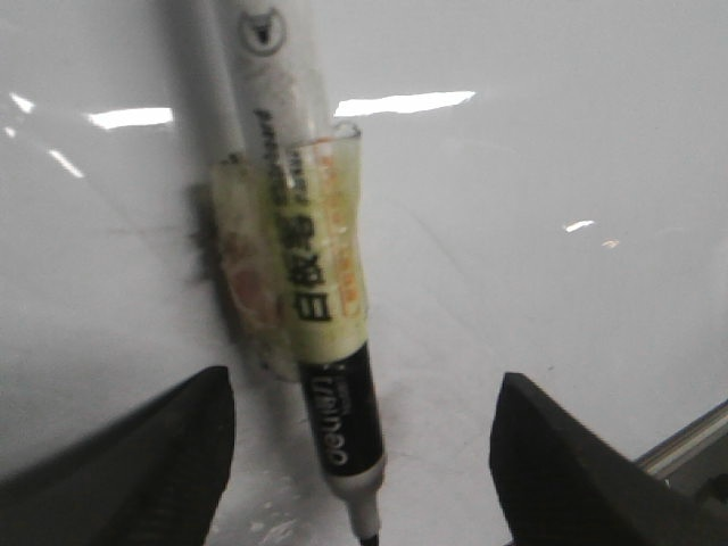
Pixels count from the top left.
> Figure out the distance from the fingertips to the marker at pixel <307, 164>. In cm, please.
5.4 centimeters.
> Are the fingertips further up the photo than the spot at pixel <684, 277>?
No.
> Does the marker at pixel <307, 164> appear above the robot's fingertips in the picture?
Yes.
